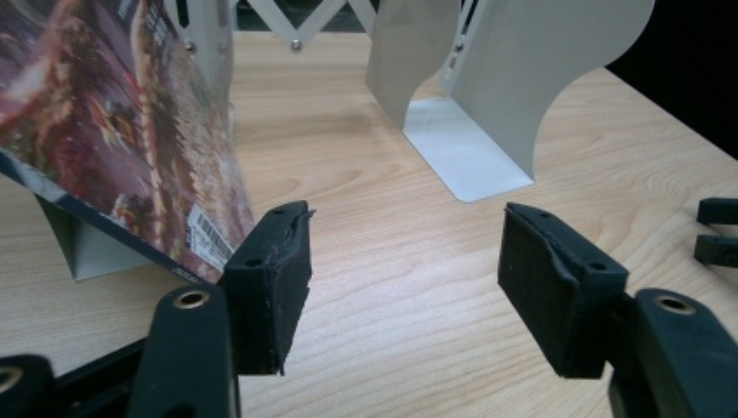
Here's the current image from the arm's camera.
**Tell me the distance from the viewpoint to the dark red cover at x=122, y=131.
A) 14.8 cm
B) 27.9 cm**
A

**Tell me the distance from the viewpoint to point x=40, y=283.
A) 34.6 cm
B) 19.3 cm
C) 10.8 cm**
B

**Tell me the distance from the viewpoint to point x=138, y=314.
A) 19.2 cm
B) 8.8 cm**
A

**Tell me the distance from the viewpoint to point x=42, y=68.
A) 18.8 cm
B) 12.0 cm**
B

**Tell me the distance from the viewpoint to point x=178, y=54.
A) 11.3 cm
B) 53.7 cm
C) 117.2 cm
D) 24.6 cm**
D

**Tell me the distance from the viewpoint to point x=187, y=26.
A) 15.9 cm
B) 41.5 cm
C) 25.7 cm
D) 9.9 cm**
C

